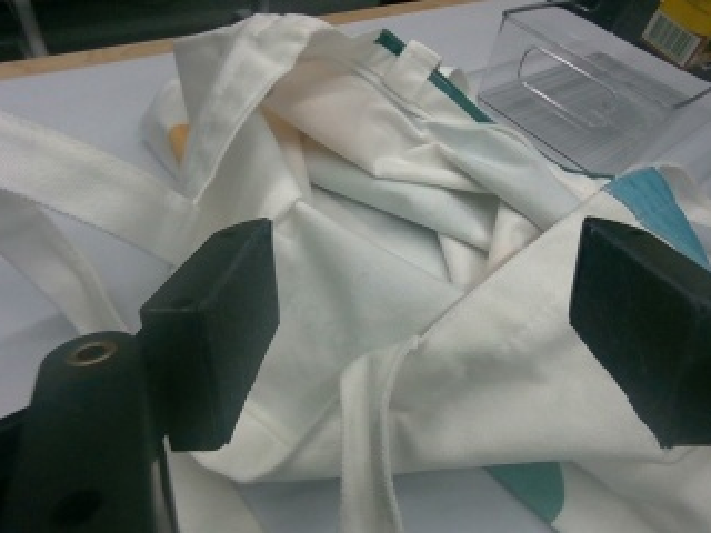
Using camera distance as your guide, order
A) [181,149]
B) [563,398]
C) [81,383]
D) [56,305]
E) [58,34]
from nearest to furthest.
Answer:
[81,383]
[563,398]
[56,305]
[181,149]
[58,34]

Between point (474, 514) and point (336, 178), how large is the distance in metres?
0.201

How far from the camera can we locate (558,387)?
174 mm

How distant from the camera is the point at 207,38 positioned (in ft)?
0.780

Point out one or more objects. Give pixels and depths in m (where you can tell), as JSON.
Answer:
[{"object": "bag", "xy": [403, 200], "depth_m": 0.299}, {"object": "clear tray", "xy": [589, 101]}]

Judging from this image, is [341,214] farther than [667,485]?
Yes

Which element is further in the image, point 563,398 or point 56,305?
point 56,305

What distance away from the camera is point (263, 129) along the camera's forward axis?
24.7cm

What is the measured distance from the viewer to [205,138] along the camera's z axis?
20.9cm

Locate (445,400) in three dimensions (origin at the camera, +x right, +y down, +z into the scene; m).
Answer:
(0.034, 0.051, 0.179)

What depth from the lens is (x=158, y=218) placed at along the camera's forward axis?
172 millimetres

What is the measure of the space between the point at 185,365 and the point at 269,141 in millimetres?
184

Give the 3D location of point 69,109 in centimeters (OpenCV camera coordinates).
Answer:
(-19.6, -10.8, 34.9)

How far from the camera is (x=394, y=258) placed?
198mm

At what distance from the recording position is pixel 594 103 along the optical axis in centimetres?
39.4

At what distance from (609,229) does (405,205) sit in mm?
208

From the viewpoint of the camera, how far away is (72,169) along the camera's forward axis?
0.156 m

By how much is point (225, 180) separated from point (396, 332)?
0.110 metres
